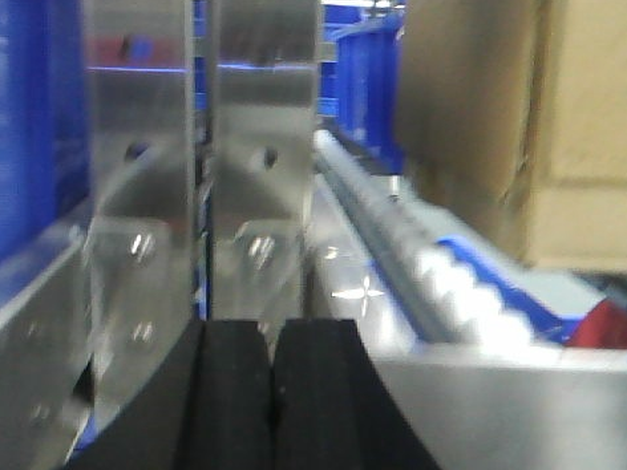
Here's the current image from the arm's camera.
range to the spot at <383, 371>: 9.0 inches
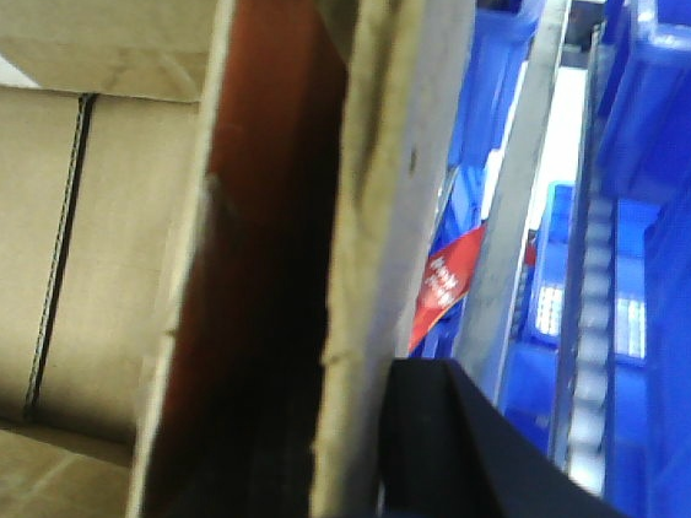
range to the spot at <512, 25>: 19.7 inches
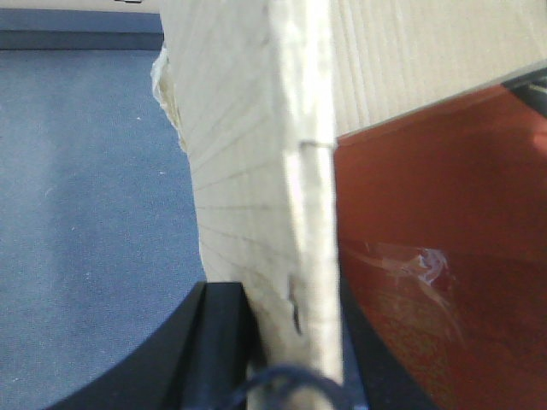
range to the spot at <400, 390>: 2.5 inches
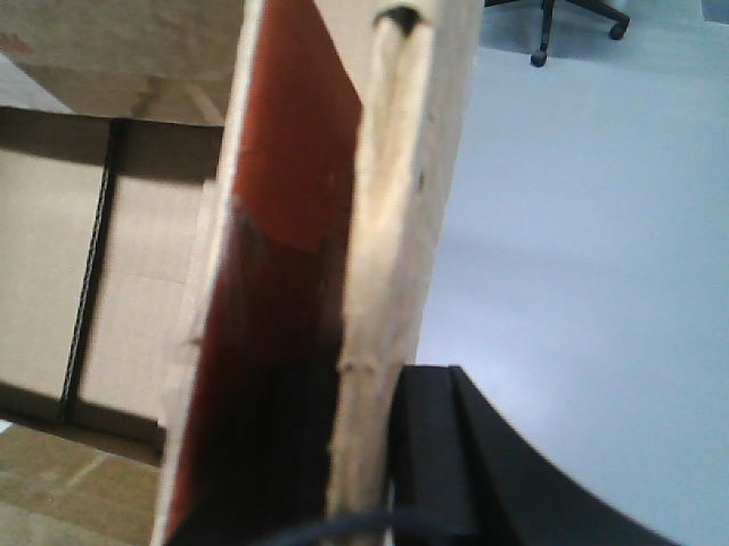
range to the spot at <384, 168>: 3.5 inches
